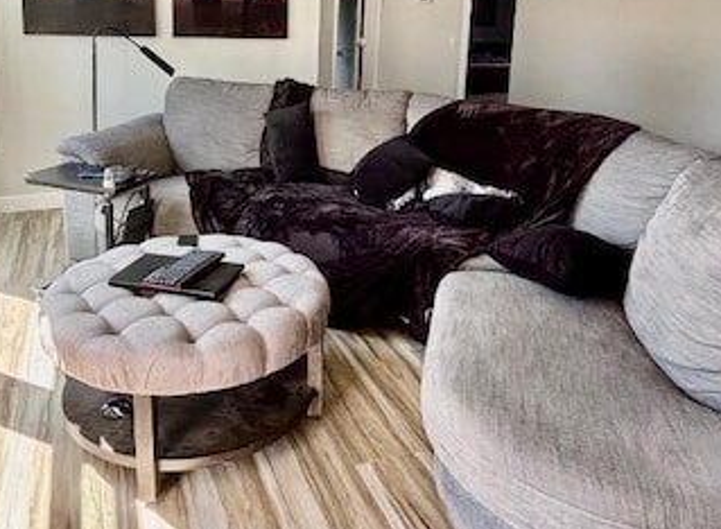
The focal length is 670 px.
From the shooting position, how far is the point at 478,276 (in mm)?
2301

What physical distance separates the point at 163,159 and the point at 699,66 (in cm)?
303

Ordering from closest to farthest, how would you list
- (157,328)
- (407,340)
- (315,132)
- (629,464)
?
(629,464) < (157,328) < (407,340) < (315,132)

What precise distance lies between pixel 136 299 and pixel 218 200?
1.30 m

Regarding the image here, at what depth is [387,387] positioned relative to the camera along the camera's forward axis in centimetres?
252

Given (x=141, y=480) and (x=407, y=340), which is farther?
(x=407, y=340)

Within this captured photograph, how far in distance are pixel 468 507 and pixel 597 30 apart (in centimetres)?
382

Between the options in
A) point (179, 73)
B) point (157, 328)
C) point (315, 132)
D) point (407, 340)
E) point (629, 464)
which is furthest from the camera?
point (179, 73)

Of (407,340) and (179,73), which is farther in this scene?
(179,73)

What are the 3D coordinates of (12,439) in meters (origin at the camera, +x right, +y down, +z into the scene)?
(-1.07, 0.53, 2.01)

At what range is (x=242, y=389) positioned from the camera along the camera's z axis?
2270mm

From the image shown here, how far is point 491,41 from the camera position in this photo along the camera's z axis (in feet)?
24.4

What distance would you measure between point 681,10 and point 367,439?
3255mm

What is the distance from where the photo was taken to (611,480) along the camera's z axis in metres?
1.42

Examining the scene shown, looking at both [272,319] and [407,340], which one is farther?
[407,340]

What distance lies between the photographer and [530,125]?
2.97 meters

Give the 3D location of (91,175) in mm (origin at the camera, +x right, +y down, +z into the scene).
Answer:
(-1243, -409, 2928)

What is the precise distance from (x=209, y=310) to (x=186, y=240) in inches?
21.7

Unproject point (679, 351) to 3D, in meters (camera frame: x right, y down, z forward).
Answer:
(0.72, 0.19, 1.74)

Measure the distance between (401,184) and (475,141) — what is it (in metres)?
0.38

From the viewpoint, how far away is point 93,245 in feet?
9.90

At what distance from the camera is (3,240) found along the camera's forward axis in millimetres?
3595

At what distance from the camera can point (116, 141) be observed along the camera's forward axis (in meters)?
3.24
